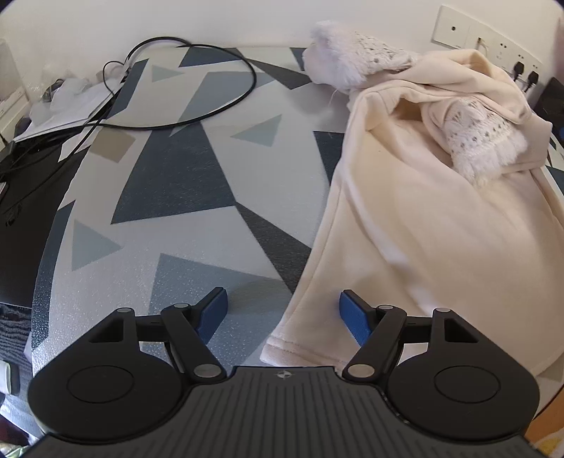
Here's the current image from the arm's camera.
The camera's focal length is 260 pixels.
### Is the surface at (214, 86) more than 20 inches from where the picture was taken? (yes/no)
no

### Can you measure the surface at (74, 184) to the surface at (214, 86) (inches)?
The distance is about 8.3 inches.

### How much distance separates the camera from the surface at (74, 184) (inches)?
Estimated at 8.2 inches.

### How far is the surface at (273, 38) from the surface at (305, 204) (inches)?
14.3 inches

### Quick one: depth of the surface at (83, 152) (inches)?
Approximately 9.3 inches.

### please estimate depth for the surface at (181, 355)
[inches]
Roughly 2.6 inches from the viewpoint.

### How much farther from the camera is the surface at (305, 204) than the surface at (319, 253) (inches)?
Something like 1.1 inches.

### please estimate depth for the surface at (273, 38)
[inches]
Maybe 14.6 inches.

